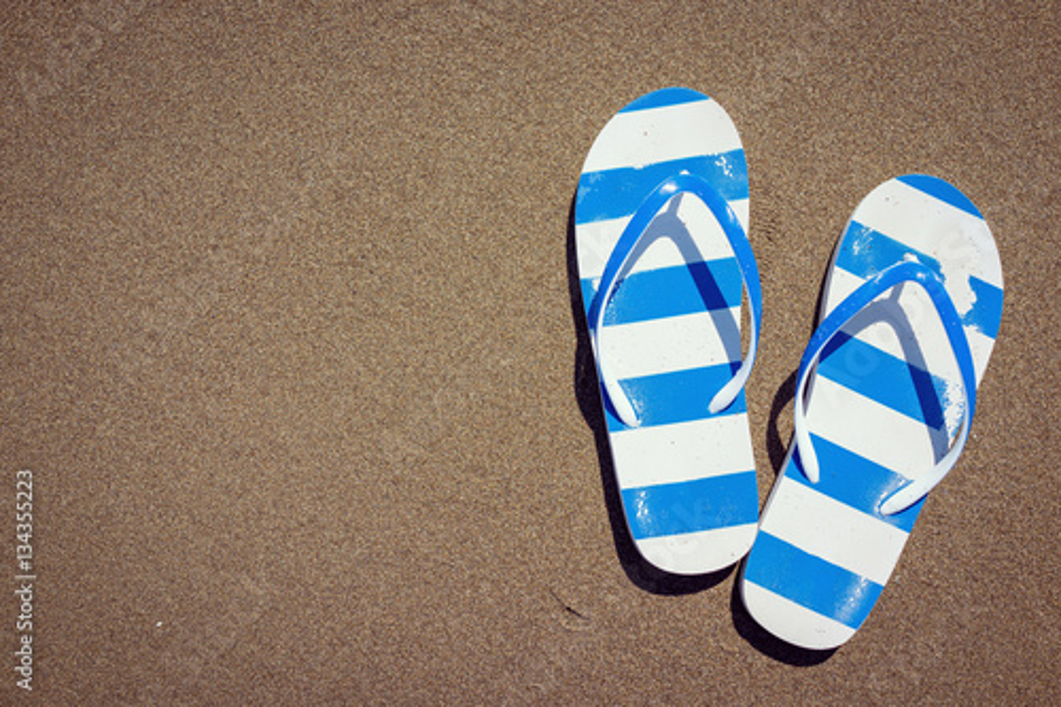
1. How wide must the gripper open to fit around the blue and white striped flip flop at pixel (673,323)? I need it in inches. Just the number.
3.7
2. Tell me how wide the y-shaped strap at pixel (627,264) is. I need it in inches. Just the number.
3.2
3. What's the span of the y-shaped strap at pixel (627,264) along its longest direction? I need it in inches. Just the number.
5.2
